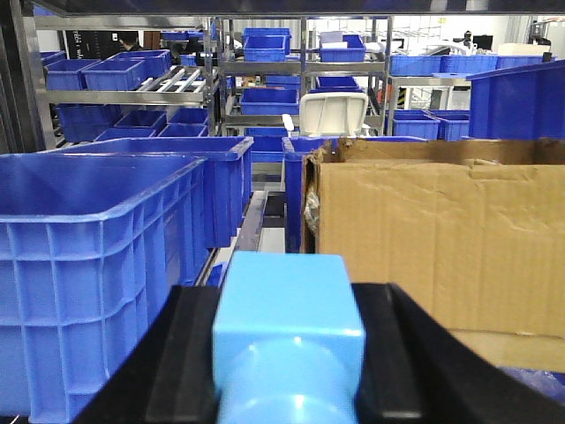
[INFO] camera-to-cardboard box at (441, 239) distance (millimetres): 406
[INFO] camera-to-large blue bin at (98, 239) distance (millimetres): 310
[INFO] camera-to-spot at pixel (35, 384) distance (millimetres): 328
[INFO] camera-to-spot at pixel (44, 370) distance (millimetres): 328
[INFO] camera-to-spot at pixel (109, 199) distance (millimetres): 709
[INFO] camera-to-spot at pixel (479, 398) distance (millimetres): 68
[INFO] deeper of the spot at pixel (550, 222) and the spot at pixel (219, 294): spot at pixel (550, 222)
